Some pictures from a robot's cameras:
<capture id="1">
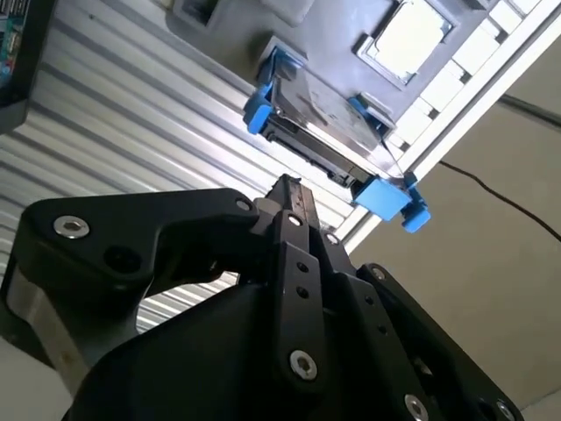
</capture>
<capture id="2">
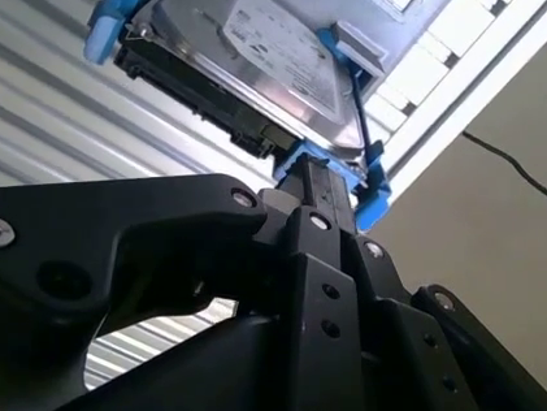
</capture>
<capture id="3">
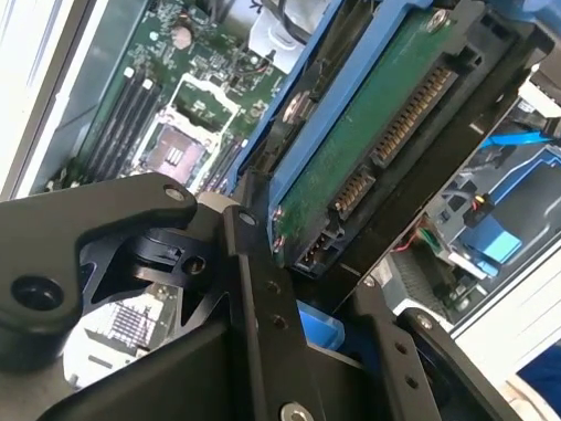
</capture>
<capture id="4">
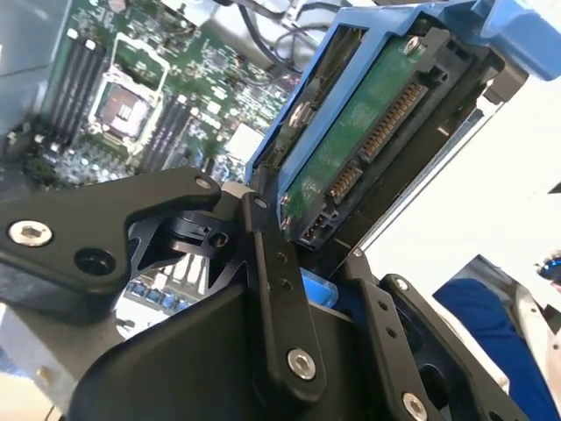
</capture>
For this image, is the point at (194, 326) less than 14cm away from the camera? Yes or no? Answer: Yes.
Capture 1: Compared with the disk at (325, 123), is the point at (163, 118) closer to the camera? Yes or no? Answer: No.
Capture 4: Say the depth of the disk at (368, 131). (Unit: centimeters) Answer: 10.3
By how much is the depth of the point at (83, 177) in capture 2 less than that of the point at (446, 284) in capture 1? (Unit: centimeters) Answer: 121.1
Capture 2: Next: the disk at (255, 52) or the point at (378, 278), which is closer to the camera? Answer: point at (378, 278)
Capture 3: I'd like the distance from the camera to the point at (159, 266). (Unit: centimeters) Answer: 10.6
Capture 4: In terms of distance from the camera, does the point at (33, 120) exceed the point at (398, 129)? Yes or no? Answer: Yes.
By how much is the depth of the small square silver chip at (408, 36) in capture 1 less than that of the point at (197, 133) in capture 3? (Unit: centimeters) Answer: 21.0
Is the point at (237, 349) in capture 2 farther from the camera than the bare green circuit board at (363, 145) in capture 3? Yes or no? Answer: No.
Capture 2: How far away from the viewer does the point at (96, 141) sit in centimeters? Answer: 36.0
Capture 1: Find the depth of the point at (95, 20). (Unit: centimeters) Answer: 28.9
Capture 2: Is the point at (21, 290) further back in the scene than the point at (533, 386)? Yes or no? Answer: No.
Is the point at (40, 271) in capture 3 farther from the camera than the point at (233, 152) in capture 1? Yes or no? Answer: No.
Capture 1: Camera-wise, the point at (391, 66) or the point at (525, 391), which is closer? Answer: point at (391, 66)
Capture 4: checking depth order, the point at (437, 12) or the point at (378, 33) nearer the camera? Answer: point at (437, 12)
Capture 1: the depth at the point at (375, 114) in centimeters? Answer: 28.7
